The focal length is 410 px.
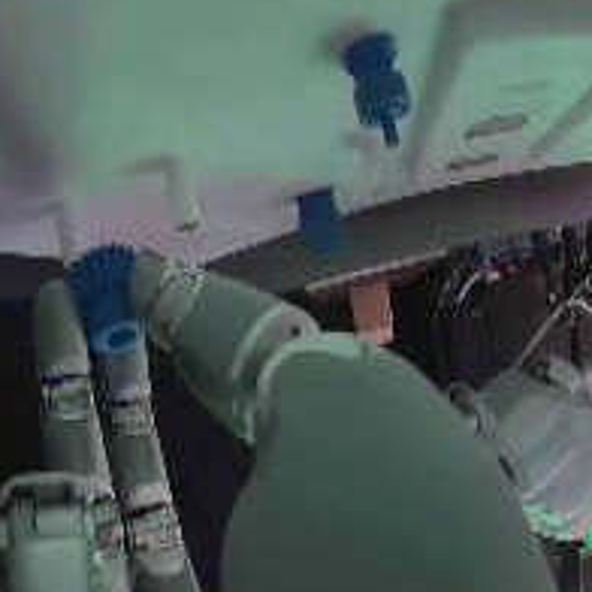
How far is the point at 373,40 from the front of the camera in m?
0.10

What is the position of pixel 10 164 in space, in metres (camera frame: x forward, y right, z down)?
(0.093, -0.075, -0.034)

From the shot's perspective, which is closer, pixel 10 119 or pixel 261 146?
pixel 10 119

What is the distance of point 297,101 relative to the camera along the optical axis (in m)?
0.12

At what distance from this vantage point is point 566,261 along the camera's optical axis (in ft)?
2.23

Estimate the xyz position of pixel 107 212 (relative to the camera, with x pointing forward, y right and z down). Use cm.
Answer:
(15.1, -7.3, -2.9)

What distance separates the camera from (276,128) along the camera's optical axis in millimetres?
136

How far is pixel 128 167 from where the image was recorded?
126mm

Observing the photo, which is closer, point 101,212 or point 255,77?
point 255,77

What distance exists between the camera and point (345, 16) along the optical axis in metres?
0.09

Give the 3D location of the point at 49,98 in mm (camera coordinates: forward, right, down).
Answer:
(80, -53, -39)

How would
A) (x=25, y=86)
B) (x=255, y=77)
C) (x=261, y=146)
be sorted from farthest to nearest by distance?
(x=261, y=146), (x=255, y=77), (x=25, y=86)

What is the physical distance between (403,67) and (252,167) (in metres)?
0.07

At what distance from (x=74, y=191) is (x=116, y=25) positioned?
69 millimetres

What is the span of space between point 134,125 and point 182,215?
0.03 metres

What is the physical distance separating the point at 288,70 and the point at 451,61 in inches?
1.72

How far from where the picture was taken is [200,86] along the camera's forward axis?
101mm

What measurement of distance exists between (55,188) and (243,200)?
0.299 feet

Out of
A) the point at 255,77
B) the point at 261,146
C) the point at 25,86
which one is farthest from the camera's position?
the point at 261,146

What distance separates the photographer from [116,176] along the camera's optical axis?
0.13m

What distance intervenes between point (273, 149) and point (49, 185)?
7.8 cm

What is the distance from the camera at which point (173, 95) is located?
101mm
